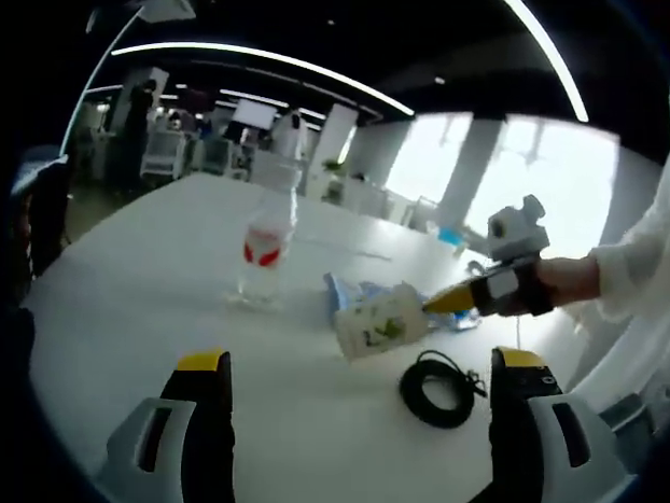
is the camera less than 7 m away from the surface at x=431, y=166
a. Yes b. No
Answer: a
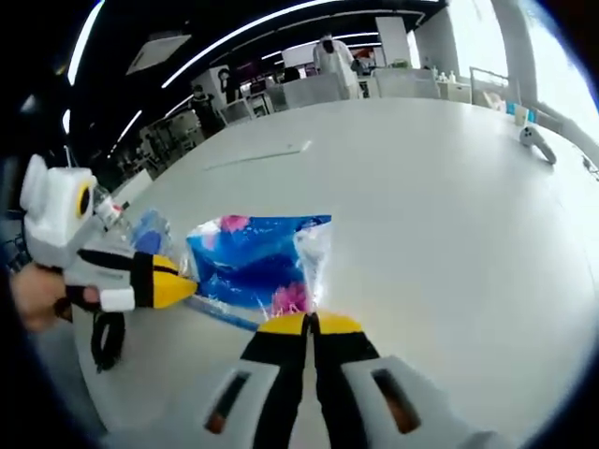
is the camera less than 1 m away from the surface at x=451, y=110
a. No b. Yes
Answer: b
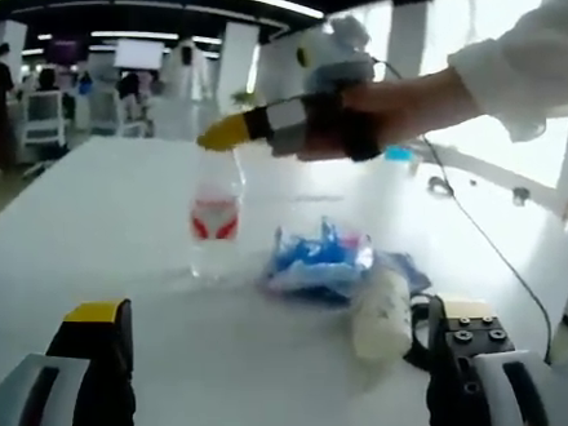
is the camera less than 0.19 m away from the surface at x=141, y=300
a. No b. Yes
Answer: a
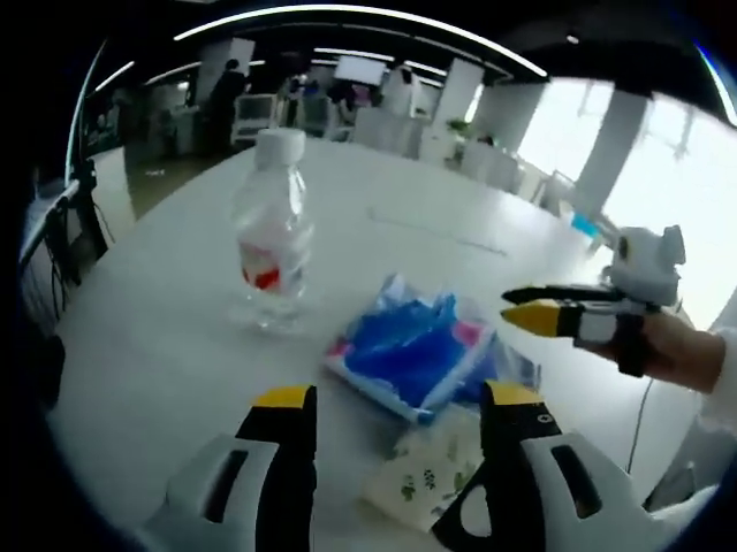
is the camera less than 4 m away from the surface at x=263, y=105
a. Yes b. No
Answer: a
